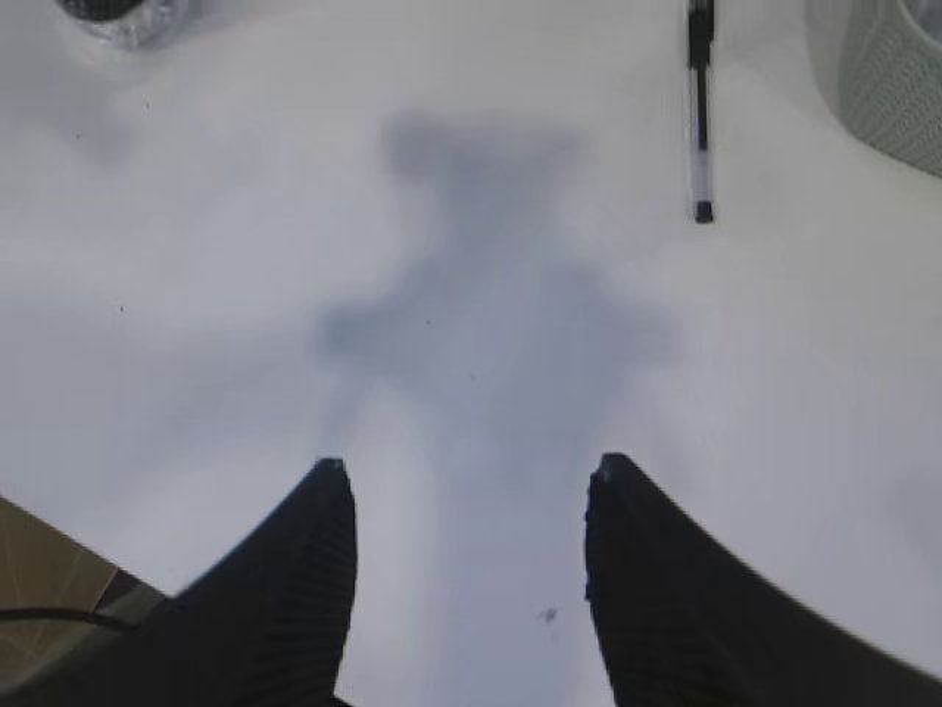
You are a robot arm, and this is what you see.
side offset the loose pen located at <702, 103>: right: 0.13 m
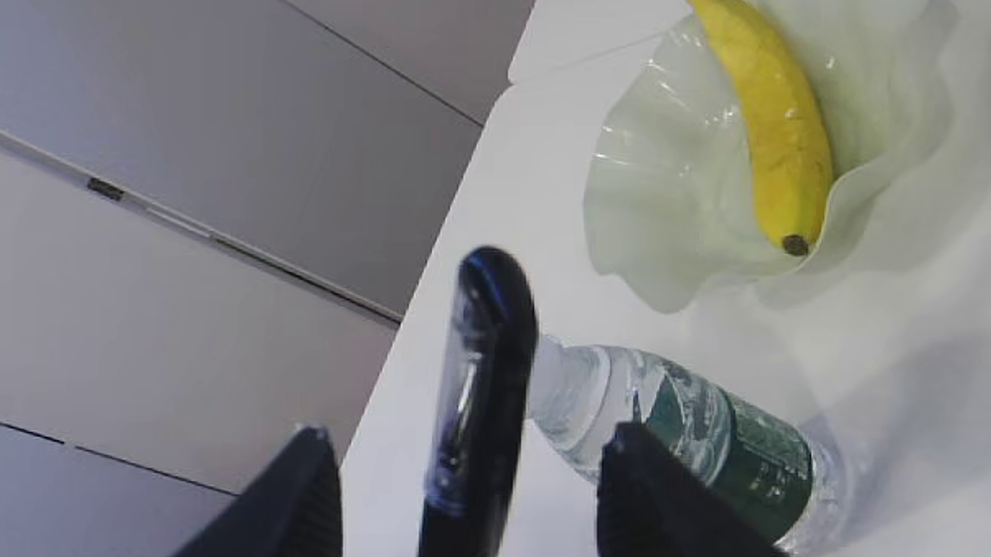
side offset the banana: right: 0.18 m
